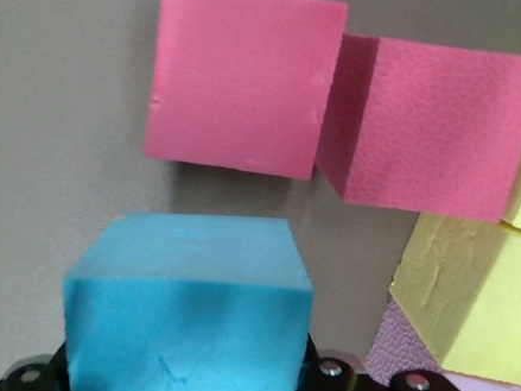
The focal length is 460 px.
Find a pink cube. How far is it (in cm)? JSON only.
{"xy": [246, 62], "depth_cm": 14.3}
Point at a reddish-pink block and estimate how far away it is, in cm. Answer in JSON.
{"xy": [427, 123], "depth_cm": 15.1}
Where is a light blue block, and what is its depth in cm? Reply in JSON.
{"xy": [188, 307], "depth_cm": 10.5}
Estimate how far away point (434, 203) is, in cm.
15.9
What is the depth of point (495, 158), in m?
0.15
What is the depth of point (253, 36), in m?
0.14
